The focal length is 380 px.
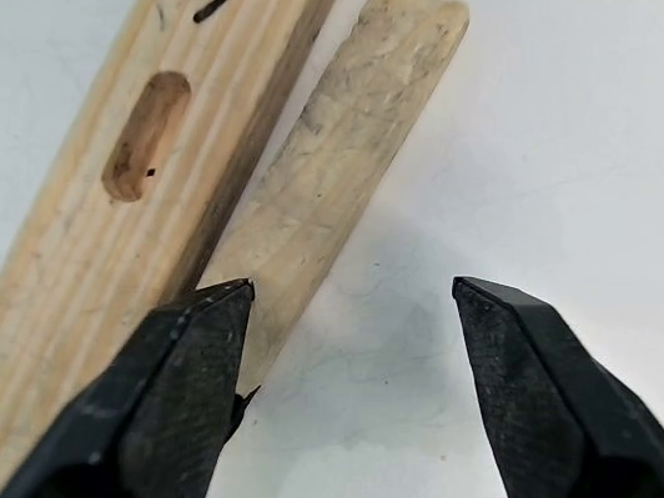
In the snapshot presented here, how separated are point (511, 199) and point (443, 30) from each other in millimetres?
49

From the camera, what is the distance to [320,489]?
105 mm

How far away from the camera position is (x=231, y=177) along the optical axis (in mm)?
103

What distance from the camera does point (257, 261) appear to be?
104 mm

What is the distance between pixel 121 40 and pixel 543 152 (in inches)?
4.57

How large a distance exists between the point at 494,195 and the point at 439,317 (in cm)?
3.8

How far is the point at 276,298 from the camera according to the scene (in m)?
0.103

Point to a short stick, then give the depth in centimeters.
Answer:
[340, 152], 10.4 centimeters

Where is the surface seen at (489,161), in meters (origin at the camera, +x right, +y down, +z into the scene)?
(0.045, -0.025, 0.109)

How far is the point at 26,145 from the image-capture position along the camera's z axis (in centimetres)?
12.4

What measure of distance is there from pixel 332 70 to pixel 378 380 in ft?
0.284

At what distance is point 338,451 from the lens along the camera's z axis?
10.5 cm

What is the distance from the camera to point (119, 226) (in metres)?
0.098

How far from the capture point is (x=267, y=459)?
106mm

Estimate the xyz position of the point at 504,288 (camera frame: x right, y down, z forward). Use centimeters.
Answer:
(4.2, 1.0, 9.0)
